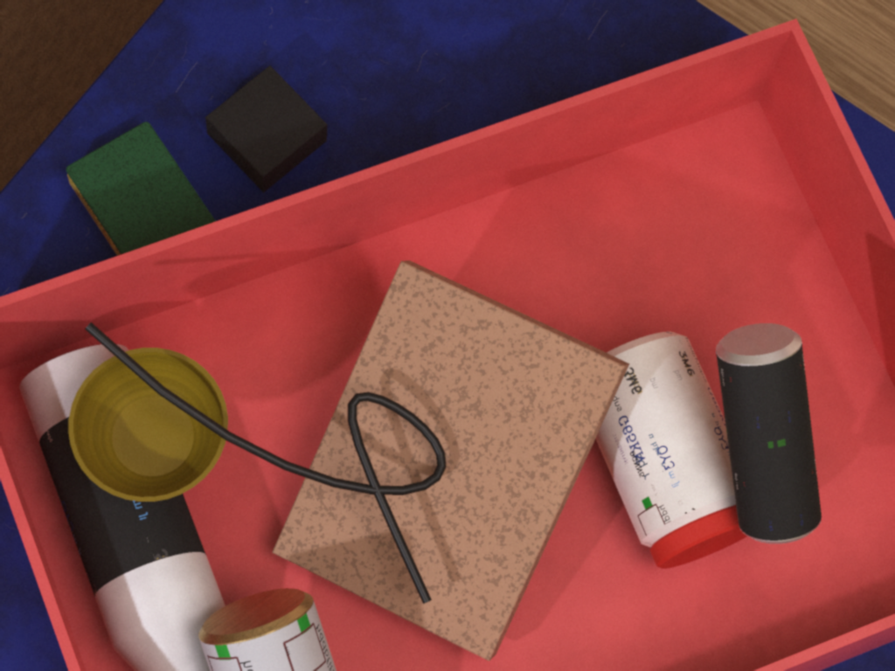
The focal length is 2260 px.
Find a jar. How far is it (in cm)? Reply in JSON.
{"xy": [670, 452], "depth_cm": 146.6}
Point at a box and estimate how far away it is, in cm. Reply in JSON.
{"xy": [267, 128], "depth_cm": 157.6}
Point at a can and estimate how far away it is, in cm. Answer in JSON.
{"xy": [769, 432], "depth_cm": 139.3}
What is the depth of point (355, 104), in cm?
162.0
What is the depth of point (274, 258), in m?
1.55
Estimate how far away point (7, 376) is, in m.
1.54
